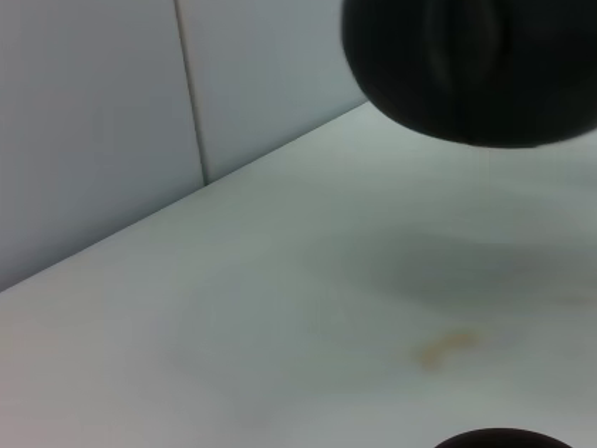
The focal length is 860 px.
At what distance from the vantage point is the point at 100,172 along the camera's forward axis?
0.49 m

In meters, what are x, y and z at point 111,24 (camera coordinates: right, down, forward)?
(-0.100, -0.107, 0.471)

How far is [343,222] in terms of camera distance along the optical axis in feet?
1.54

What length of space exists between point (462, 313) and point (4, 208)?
9.32 inches

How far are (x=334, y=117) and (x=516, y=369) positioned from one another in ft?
1.13

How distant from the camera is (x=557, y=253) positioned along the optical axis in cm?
41.0

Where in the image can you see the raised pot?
(509, 22)

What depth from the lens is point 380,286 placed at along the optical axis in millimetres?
401

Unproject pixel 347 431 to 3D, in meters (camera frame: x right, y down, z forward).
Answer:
(0.017, 0.074, 0.308)

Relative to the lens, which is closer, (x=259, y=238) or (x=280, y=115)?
(x=259, y=238)

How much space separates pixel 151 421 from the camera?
32.8 centimetres

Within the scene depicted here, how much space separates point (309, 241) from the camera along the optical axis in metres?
0.46

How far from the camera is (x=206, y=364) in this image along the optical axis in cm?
35.9

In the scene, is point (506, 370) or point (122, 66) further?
point (122, 66)

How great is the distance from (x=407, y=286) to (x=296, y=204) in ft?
0.41

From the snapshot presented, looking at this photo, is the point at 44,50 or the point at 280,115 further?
the point at 280,115

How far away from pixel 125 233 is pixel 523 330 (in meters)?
0.24

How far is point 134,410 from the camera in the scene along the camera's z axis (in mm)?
336
